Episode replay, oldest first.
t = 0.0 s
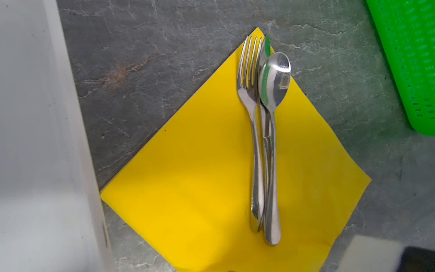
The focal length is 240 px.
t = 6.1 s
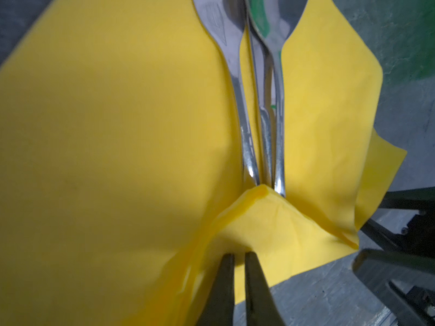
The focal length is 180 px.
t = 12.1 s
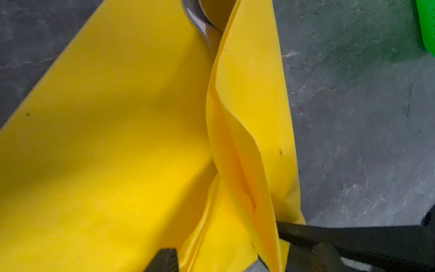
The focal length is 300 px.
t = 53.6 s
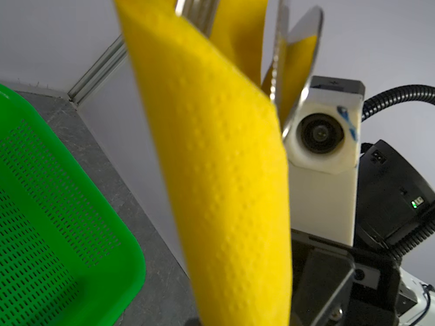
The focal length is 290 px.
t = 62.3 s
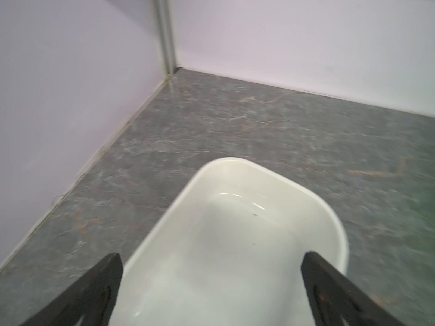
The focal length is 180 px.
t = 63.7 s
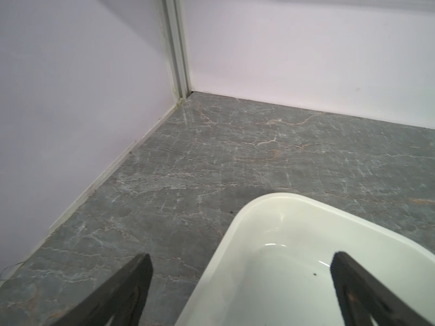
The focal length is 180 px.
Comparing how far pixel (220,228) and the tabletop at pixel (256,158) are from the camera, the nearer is pixel (220,228).
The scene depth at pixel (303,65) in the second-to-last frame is 423 millimeters.
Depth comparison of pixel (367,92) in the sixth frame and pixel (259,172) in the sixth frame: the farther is pixel (367,92) in the sixth frame.
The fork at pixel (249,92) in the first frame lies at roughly 230 millimeters from the camera.
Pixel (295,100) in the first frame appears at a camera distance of 255 millimeters.
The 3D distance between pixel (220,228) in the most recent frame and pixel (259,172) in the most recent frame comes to 97 millimeters.
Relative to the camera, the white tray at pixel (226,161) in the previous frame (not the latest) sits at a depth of 236 millimeters.
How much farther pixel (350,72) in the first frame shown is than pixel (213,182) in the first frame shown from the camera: 84 millimeters.
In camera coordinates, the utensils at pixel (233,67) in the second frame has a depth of 78 millimeters.
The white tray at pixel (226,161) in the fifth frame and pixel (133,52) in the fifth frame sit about 332 millimeters from each other.
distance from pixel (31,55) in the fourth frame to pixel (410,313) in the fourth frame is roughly 784 millimeters
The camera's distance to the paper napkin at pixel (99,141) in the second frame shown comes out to 70 millimeters.
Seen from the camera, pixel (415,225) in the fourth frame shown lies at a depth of 203 millimeters.
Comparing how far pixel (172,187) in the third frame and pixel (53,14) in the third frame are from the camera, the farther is pixel (172,187) in the third frame.
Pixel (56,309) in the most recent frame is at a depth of 174 millimeters.
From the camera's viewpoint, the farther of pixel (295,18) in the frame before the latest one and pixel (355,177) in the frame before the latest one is pixel (295,18) in the frame before the latest one.
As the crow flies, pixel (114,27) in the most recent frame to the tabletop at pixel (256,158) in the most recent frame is 288 millimeters.
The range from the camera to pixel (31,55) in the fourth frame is 649 millimeters.
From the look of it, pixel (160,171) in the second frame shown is 80 millimeters from the camera.
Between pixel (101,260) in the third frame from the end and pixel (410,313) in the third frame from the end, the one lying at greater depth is pixel (101,260) in the third frame from the end.
